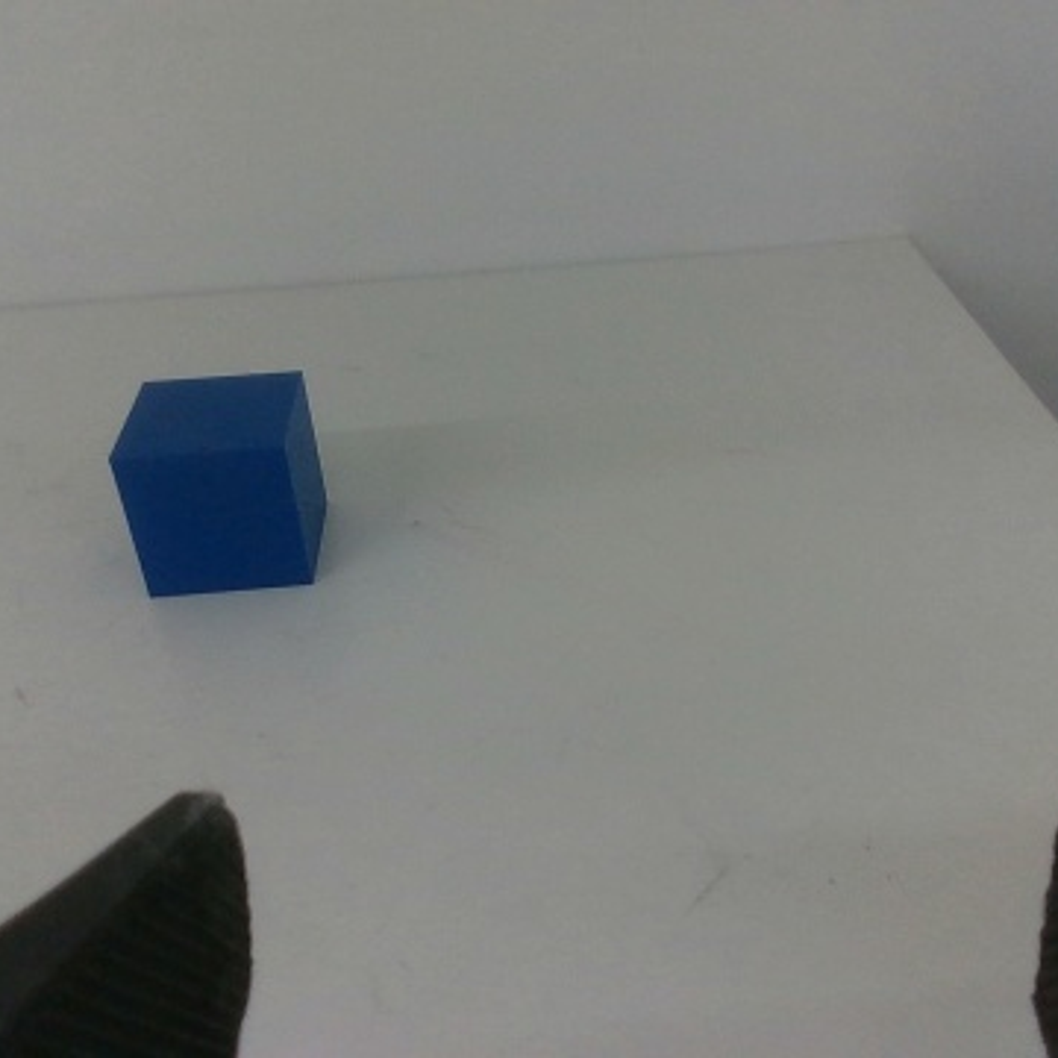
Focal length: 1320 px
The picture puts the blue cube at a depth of 39.2 centimeters.
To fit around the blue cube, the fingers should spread 6.1 centimeters.
